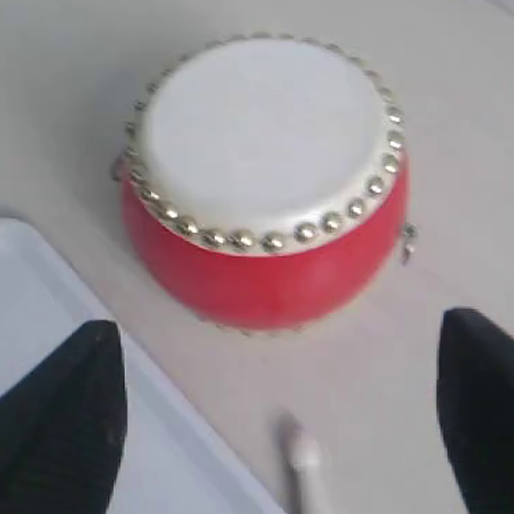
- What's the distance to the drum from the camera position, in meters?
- 0.274 meters
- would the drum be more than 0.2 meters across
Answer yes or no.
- no
